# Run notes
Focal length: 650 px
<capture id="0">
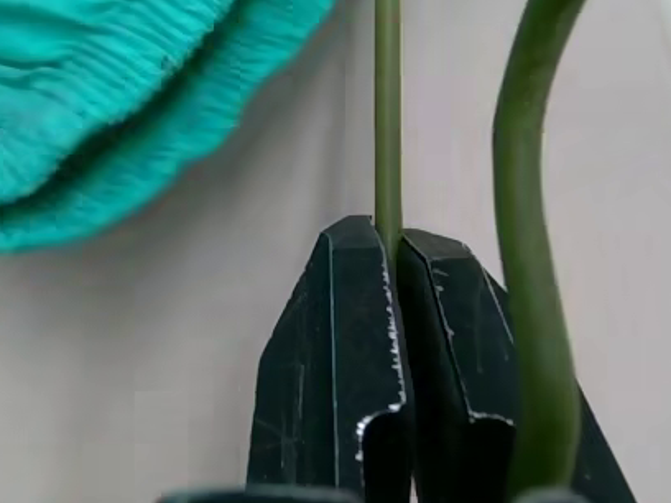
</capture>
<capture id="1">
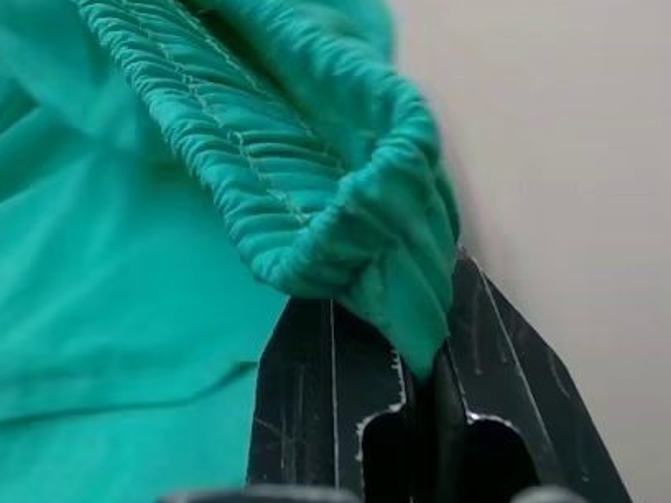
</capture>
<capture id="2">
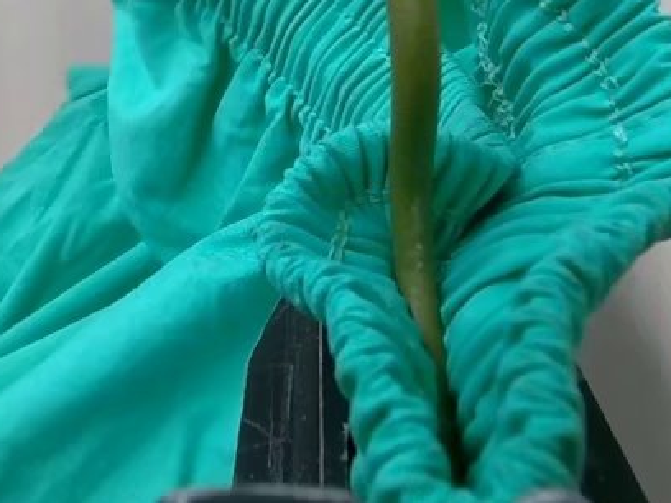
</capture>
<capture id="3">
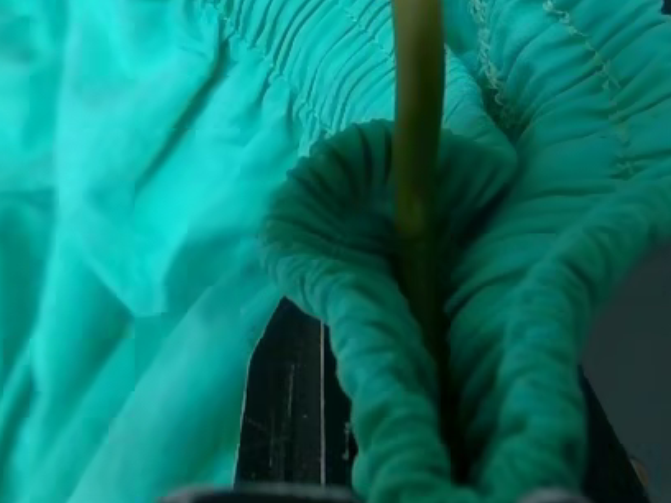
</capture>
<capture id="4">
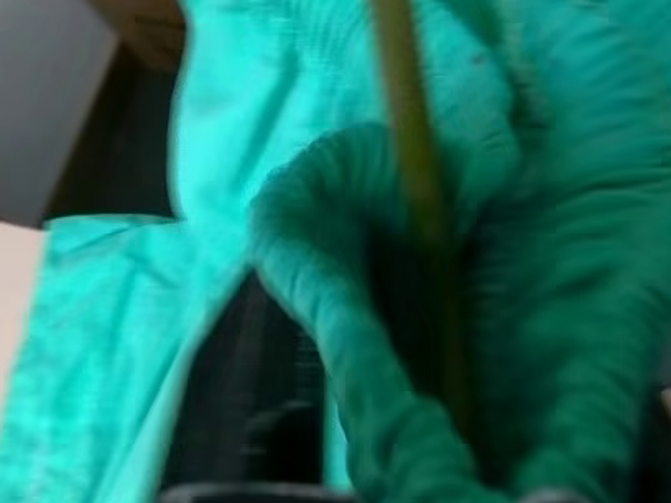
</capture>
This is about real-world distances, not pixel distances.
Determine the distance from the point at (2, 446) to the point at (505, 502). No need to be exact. About 28 centimeters.
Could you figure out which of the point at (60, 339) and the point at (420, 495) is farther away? The point at (60, 339).
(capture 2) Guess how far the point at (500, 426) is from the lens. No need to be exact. About 7 centimeters.
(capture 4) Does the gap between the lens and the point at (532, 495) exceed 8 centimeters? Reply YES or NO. NO.
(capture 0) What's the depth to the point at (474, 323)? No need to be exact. About 7 centimeters.
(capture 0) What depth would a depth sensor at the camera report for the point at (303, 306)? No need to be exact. About 7 centimeters.
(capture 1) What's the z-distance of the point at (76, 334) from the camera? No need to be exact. About 17 centimeters.
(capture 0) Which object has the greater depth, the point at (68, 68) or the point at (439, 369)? The point at (68, 68).
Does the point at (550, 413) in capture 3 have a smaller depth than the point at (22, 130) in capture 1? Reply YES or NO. YES.
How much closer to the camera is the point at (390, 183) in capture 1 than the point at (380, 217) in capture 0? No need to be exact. 3 centimeters.
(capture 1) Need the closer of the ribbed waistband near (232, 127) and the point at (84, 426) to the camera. The ribbed waistband near (232, 127).
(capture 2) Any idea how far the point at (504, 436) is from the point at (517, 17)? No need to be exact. About 5 centimeters.
